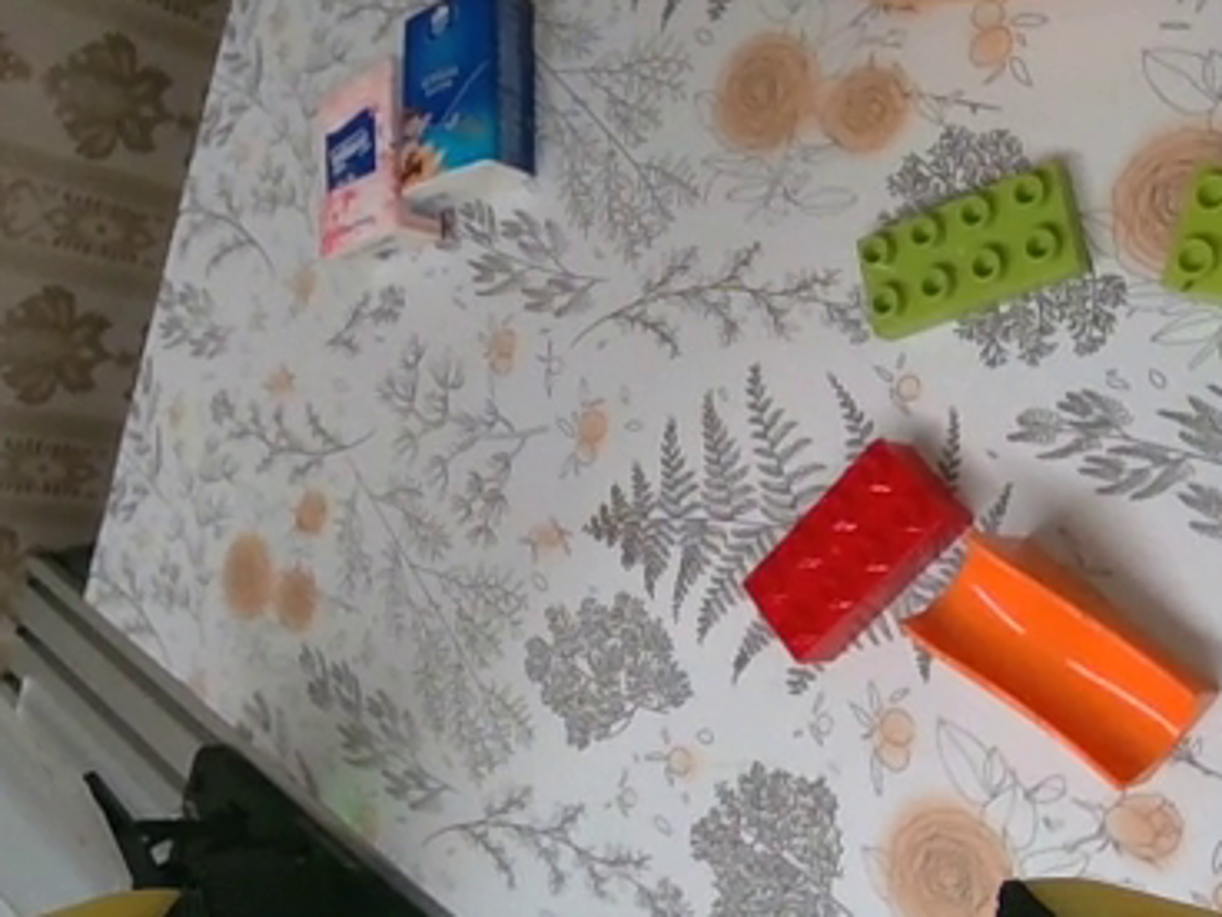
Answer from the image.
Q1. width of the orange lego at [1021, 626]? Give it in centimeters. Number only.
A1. 3.5

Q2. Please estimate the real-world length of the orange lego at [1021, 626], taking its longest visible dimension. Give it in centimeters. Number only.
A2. 6.5

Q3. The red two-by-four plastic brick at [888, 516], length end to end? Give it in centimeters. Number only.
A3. 6.5

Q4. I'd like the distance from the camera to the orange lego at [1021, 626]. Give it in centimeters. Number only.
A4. 33.0

